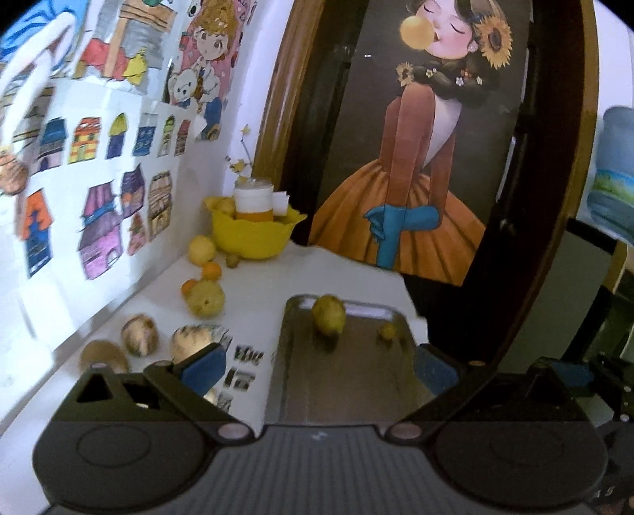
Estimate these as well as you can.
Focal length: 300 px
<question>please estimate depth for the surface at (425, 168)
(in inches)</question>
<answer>33.6 inches</answer>
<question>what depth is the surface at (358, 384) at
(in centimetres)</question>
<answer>35.5 centimetres</answer>
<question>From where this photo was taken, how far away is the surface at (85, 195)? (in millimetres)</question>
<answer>232 millimetres</answer>
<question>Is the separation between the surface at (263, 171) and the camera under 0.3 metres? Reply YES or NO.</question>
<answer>NO</answer>
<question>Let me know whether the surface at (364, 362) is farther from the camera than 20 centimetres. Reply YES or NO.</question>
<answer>YES</answer>
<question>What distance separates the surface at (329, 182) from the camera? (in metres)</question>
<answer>0.896 metres</answer>
